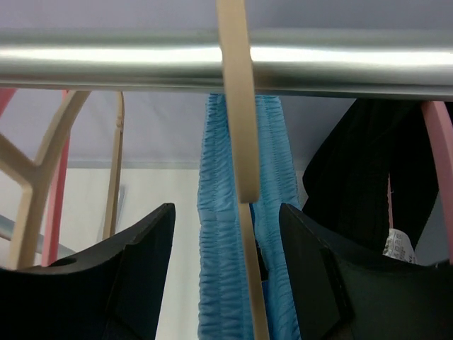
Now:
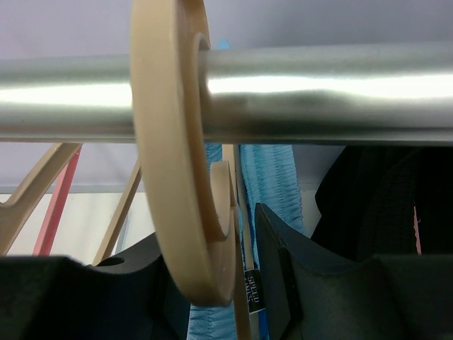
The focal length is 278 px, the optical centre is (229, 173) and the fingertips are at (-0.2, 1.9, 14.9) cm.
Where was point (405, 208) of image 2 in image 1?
[379, 184]
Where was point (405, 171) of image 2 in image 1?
[383, 146]
